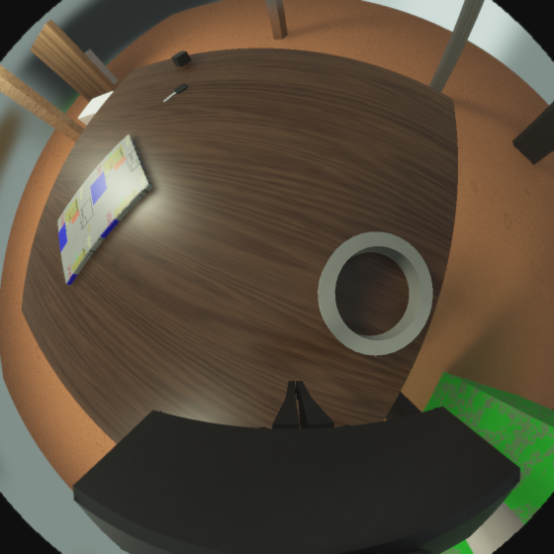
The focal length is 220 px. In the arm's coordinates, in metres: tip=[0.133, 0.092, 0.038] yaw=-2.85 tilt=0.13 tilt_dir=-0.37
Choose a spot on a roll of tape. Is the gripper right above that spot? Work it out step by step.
Roll of tape: pixel (415, 292)
Going straight down, the gripper lands at: (297, 370)
Offset right in the image ≈ 0.105 m
Offset up in the image ≈ 0.071 m
Image right, in the arm's axes = (cos(yaw), sin(yaw)) = (cos(-2.85), sin(-2.85)) = (-0.958, -0.287)
Image up, in the arm's axes = (-sin(yaw), cos(yaw)) = (0.287, -0.958)
Move = offset right × image right + offset up × image up = 0.105 × (-0.958, -0.287) + 0.071 × (0.287, -0.958) = (-0.080, -0.098) m
Target = tip + move = (0.133, 0.092) + (-0.080, -0.098) = (0.053, -0.006) m
Length of the move = √((-0.080)² + (-0.098)²) = 0.127 m
Lined up (within 0.02 m)? 0.127 ≥ 0.02, so no
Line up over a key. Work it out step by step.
Key: pixel (177, 91)
Going straight down, the gripper lands at: (297, 370)
Offset right in the image ≈ -0.196 m
Offset up in the image ≈ 0.401 m
Image right, in the arm's axes = (cos(yaw), sin(yaw)) = (cos(-2.85), sin(-2.85)) = (-0.958, -0.287)
Image up, in the arm's axes = (-sin(yaw), cos(yaw)) = (0.287, -0.958)
Move = offset right × image right + offset up × image up = -0.196 × (-0.958, -0.287) + 0.401 × (0.287, -0.958) = (0.303, -0.328) m
Target = tip + move = (0.133, 0.092) + (0.303, -0.328) = (0.436, -0.236) m
Length of the move = √(0.303² + (-0.328)²) = 0.447 m
Lined up before the move (within 0.02 m)? 0.447 ≥ 0.02, so no
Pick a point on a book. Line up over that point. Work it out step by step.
Book: pixel (101, 205)
Going straight down, the gripper lands at: (297, 370)
Offset right in the image ≈ -0.277 m
Offset up in the image ≈ 0.187 m
Image right, in the arm's axes = (cos(yaw), sin(yaw)) = (cos(-2.85), sin(-2.85)) = (-0.958, -0.287)
Image up, in the arm's axes = (-sin(yaw), cos(yaw)) = (0.287, -0.958)
Move = offset right × image right + offset up × image up = -0.277 × (-0.958, -0.287) + 0.187 × (0.287, -0.958) = (0.319, -0.100) m
Target = tip + move = (0.133, 0.092) + (0.319, -0.100) = (0.452, -0.008) m
Length of the move = √(0.319² + (-0.100)²) = 0.334 m
Lined up before the move (within 0.02 m)? 0.334 ≥ 0.02, so no
